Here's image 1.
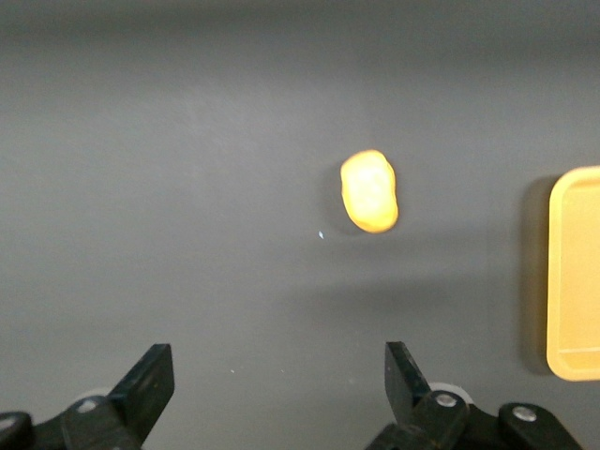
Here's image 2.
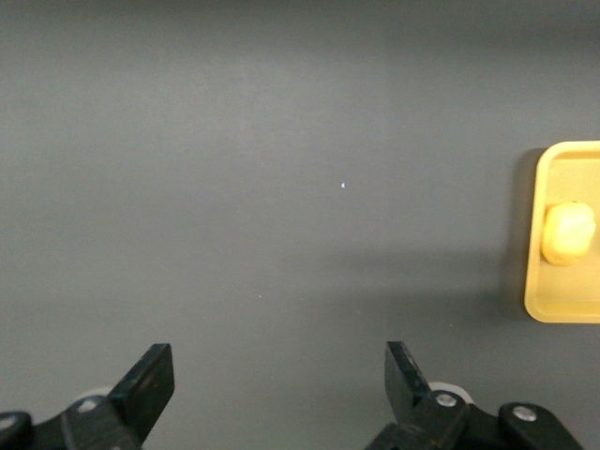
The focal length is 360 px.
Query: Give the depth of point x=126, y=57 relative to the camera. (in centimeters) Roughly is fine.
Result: 53 centimeters
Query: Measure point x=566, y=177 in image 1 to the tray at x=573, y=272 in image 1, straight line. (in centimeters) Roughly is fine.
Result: 13 centimeters
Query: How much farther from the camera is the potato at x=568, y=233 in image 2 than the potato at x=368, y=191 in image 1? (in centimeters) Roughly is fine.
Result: 9 centimeters
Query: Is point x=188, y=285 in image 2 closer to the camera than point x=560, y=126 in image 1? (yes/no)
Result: No
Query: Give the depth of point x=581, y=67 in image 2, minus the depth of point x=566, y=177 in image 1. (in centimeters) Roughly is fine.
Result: 9 centimeters
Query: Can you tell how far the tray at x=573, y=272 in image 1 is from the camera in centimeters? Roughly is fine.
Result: 45 centimeters
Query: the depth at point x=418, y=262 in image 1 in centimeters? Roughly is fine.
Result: 46 centimeters
